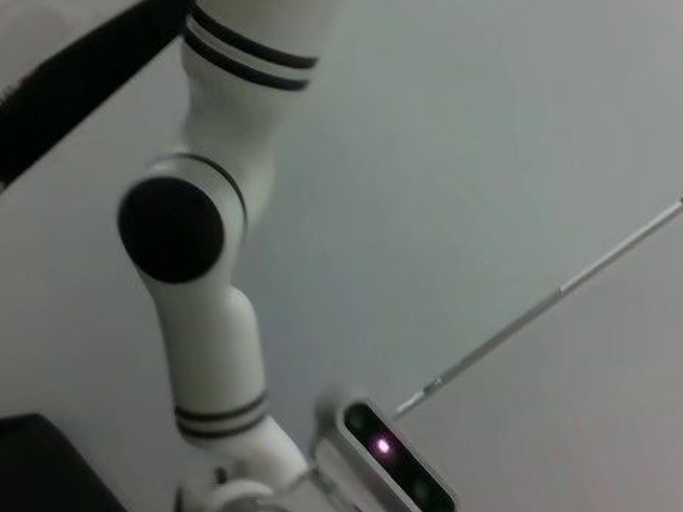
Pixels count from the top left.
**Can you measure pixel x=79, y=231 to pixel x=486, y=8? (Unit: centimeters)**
Approximately 41.3 cm.

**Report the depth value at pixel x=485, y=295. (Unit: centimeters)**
It's 76.4 cm away.

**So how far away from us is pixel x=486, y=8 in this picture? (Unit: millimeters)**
Approximately 755 mm.

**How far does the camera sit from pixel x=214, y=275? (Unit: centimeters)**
49.4 cm, roughly.

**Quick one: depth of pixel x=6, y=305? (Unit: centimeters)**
Estimated at 84.2 cm.

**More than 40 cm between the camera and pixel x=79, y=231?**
yes

